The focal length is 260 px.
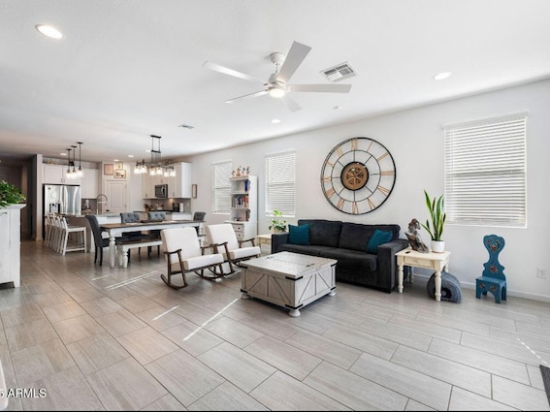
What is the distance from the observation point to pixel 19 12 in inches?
86.3

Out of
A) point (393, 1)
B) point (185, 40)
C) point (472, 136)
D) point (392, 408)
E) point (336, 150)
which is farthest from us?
point (336, 150)

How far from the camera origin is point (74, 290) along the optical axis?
3.83 metres

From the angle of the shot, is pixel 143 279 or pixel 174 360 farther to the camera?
pixel 143 279

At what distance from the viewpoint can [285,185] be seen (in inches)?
239

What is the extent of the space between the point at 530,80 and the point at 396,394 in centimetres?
399

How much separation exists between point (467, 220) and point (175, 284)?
175 inches

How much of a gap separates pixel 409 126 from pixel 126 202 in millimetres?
9713

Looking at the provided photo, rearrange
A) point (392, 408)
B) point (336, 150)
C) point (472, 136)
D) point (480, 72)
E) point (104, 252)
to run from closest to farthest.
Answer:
point (392, 408) → point (480, 72) → point (472, 136) → point (336, 150) → point (104, 252)

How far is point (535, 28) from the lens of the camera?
88.1 inches

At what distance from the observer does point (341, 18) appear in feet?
7.11

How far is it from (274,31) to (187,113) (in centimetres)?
268

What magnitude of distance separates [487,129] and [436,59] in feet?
5.27

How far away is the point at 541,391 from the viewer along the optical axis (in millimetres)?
1732

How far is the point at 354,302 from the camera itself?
130 inches

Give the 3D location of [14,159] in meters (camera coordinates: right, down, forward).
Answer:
(-8.87, -1.59, 9.43)

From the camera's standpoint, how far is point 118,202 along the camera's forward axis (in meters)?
9.98

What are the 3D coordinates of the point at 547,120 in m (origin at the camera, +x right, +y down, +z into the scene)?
(3.41, -1.07, 3.17)

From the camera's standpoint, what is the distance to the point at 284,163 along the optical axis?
609 centimetres

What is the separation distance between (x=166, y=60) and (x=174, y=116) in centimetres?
194

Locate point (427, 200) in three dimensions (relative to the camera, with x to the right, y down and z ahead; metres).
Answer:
(2.24, -0.09, 3.79)

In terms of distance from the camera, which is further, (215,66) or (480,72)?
(480,72)
